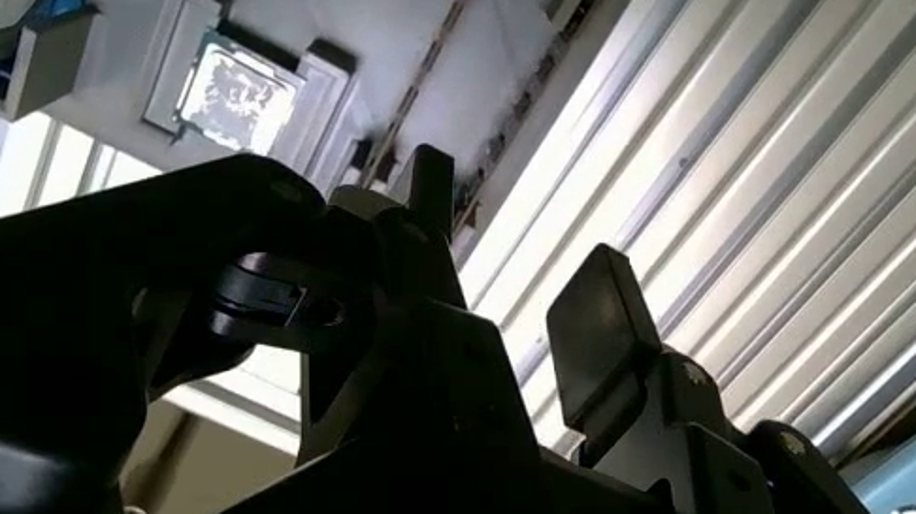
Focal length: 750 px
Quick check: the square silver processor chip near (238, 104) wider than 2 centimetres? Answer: yes
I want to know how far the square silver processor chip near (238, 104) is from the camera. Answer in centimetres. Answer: 26.1 centimetres
